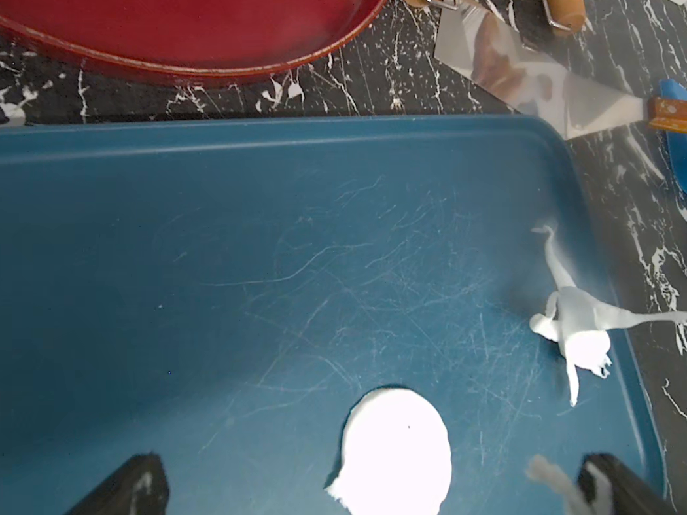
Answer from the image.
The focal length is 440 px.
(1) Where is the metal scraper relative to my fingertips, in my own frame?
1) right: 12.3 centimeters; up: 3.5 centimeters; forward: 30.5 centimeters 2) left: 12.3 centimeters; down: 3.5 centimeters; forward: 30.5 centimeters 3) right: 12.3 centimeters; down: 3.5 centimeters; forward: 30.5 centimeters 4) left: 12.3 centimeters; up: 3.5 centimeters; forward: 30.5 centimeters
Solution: 1) right: 12.3 centimeters; up: 3.5 centimeters; forward: 30.5 centimeters
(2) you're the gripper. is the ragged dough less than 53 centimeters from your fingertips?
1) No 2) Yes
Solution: 2) Yes
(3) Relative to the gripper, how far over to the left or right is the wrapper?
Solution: Right: 1.0 centimeters
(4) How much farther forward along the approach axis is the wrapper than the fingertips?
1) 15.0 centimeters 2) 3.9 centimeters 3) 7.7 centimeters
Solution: 3) 7.7 centimeters
